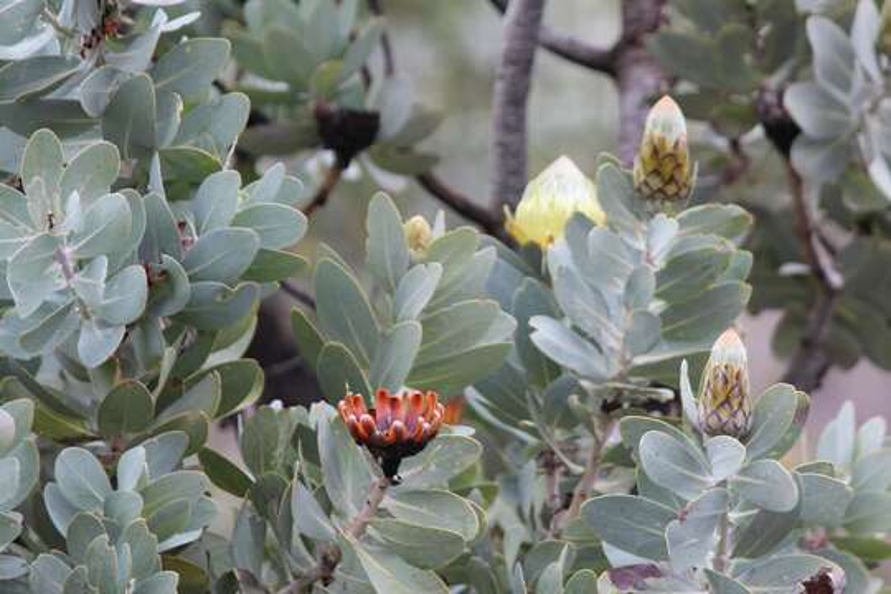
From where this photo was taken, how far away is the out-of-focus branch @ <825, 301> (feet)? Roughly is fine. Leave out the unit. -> 7
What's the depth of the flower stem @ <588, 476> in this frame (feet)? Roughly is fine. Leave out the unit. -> 4
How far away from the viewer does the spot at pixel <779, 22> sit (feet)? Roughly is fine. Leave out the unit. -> 6
